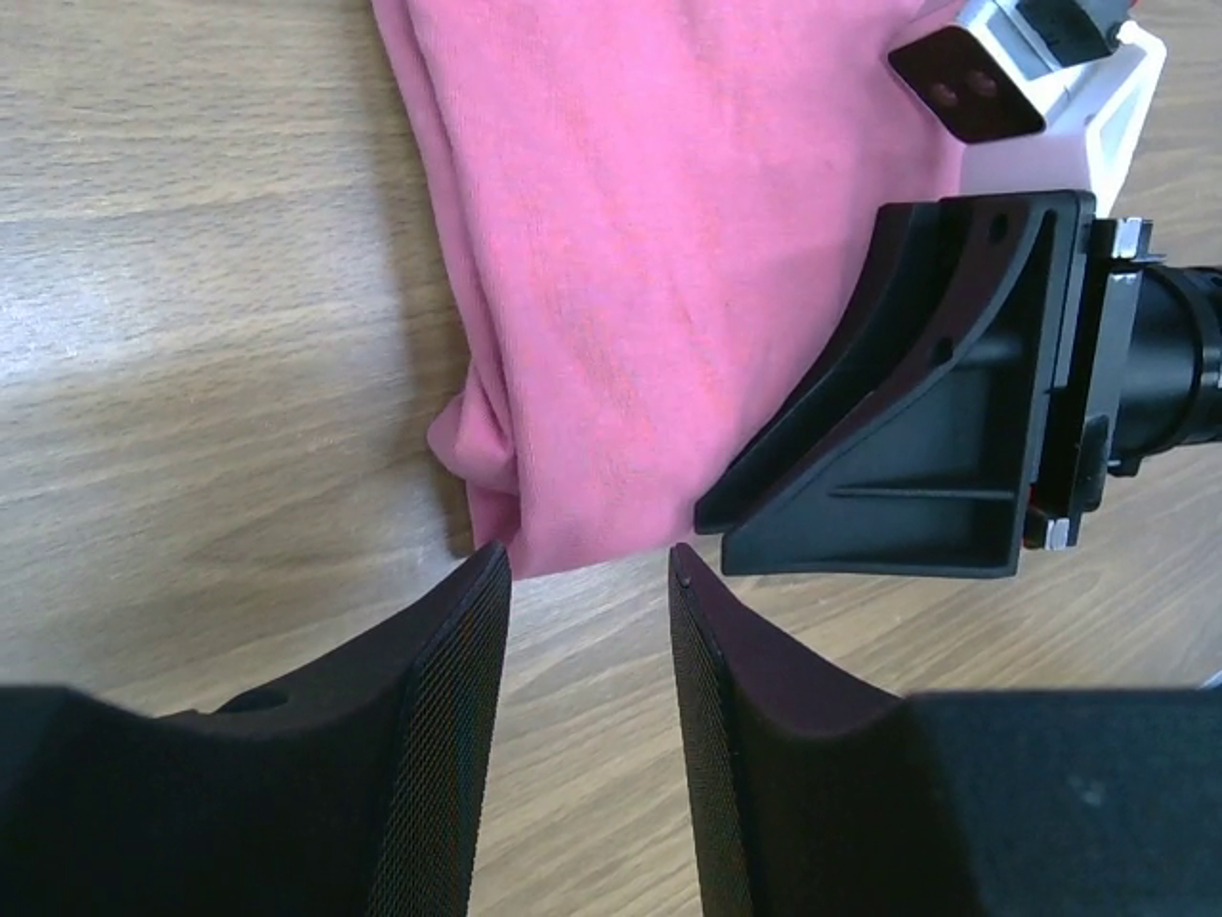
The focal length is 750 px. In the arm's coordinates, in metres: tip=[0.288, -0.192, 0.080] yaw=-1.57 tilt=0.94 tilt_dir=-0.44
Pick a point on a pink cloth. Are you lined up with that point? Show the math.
Pink cloth: pixel (659, 172)
Where the gripper would land if it went straight down: (478, 515)
Error right in the image: about 0.047 m
Error up in the image: about 0.093 m
Image right, in the arm's axes = (cos(yaw), sin(yaw)) = (cos(-1.57), sin(-1.57)) = (0.001, -1.000)
Image up, in the arm's axes = (-sin(yaw), cos(yaw)) = (1.000, 0.001)
Move = error right * image right + error up * image up = 0.047 * (0.001, -1.000) + 0.093 * (1.000, 0.001) = (0.093, -0.047) m
New position = tip + move = (0.288, -0.192) + (0.093, -0.047) = (0.381, -0.239) m
Length of the move = sqrt(0.093^2 + (-0.047)^2) = 0.104 m
Lined up (within 0.02 m)? 0.104 >= 0.02, so no
